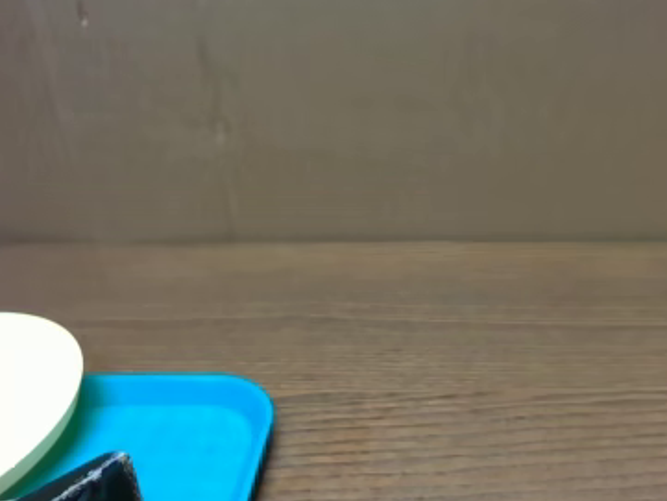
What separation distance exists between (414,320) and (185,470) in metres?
0.208

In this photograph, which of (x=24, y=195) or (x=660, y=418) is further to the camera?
(x=24, y=195)

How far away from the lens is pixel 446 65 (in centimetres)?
53.7

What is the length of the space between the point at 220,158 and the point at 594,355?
39.7cm

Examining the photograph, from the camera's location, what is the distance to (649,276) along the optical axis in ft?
1.685

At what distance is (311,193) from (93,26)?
24.2cm

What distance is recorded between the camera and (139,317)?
51.9 centimetres

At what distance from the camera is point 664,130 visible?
1.726 feet

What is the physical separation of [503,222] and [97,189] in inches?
16.43

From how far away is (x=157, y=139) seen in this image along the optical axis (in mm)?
618

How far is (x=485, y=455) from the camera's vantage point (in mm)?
336

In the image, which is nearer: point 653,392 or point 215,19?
point 653,392

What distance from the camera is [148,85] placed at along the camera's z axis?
1.950ft

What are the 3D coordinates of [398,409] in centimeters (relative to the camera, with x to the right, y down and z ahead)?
(4.3, 10.2, 38.2)

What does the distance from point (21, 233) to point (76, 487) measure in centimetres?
68.1

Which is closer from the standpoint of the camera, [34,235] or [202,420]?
[202,420]

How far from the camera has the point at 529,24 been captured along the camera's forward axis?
0.509m

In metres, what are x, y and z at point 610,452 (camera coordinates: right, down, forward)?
(0.161, 0.117, 0.325)

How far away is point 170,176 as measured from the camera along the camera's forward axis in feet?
2.083

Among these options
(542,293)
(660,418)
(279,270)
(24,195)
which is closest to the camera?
(660,418)

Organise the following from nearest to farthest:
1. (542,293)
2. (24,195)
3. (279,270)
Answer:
(542,293)
(279,270)
(24,195)

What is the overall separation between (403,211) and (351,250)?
6.6cm

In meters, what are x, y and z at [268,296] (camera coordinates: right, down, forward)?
(-0.053, 0.041, 0.536)
